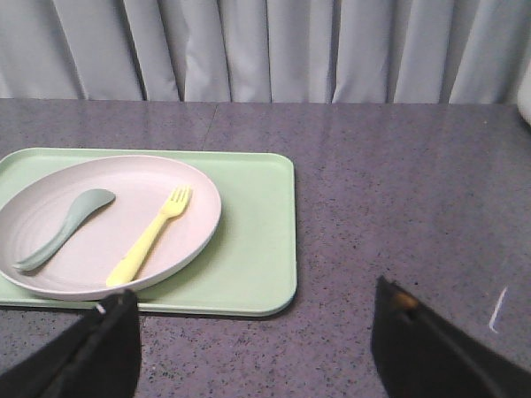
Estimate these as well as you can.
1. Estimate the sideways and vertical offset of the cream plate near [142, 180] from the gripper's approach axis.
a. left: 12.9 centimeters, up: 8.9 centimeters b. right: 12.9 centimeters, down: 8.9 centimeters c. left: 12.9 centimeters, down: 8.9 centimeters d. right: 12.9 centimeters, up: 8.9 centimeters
c
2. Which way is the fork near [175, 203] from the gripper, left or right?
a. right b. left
b
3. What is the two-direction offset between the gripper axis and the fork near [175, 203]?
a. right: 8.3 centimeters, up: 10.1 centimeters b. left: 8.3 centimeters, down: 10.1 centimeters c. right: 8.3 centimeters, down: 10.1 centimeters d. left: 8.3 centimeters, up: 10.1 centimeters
b
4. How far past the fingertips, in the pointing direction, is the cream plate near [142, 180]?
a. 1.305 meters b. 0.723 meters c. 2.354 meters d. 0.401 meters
d
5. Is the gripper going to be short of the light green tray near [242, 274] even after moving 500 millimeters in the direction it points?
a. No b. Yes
a
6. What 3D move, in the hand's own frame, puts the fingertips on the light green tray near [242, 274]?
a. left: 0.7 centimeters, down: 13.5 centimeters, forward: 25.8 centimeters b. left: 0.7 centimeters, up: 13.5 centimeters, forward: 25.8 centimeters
a
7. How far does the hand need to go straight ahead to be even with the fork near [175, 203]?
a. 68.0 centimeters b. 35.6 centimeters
b
